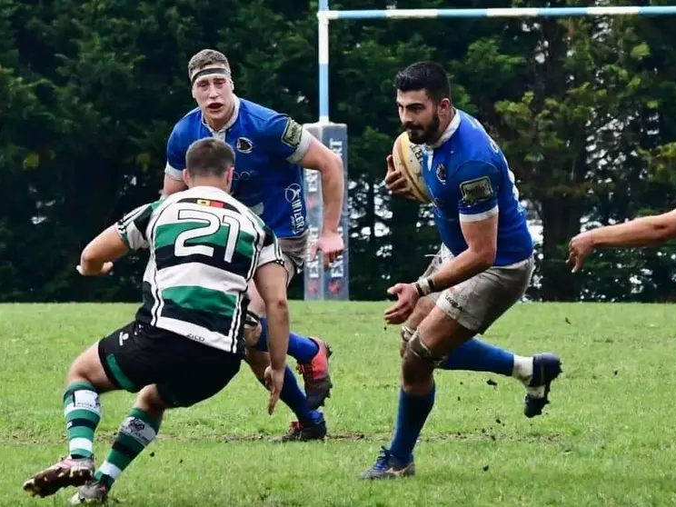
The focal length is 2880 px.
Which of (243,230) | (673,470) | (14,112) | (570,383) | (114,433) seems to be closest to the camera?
(243,230)

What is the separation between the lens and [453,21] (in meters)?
63.4

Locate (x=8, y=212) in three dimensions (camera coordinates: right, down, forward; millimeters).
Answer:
(-7157, -898, 62670)

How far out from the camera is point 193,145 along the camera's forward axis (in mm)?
11681

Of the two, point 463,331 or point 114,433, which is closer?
point 463,331

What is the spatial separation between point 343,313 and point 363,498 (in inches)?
858

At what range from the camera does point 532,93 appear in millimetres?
63086

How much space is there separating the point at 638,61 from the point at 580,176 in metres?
2.99

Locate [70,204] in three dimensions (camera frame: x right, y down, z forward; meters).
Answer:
(-5.87, -1.07, 63.29)

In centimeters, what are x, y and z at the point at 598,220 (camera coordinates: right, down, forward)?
(570, -73, 6318)

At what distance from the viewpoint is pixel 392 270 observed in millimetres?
62810

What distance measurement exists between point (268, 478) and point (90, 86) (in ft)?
158

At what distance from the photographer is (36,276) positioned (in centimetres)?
6148

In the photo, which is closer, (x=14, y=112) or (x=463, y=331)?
(x=463, y=331)

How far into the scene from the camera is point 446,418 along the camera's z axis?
55.6ft

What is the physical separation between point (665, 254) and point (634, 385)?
40.8 metres

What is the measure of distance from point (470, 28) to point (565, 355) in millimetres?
40059

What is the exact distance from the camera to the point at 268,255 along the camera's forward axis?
11.4 m

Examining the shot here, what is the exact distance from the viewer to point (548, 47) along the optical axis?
64.7 meters

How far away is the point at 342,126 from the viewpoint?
48062 millimetres

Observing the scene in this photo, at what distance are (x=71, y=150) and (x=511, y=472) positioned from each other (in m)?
48.9

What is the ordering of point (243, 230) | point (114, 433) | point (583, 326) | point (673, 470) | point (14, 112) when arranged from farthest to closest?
point (14, 112) → point (583, 326) → point (114, 433) → point (673, 470) → point (243, 230)

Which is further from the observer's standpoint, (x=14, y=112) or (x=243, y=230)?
(x=14, y=112)
